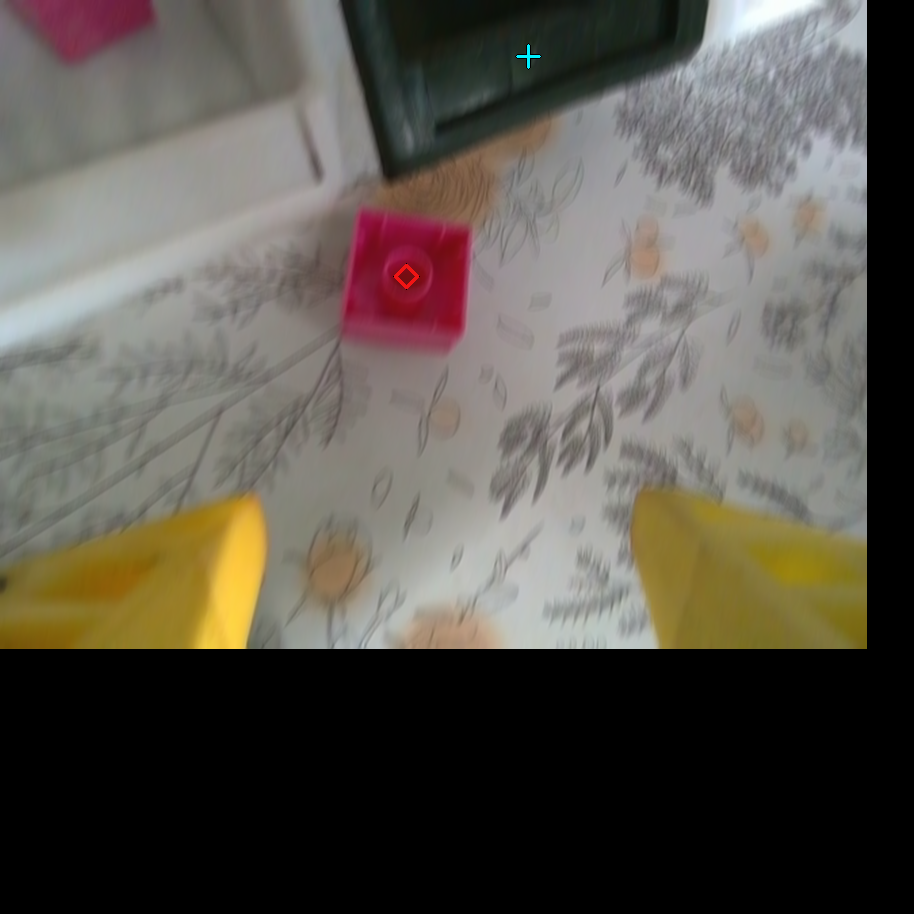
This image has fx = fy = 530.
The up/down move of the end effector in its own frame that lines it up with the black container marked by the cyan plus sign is 76 millimeters up.
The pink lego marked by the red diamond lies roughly 71 millimeters from the fingertips.
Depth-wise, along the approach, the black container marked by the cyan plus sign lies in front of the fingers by 98 millimeters.
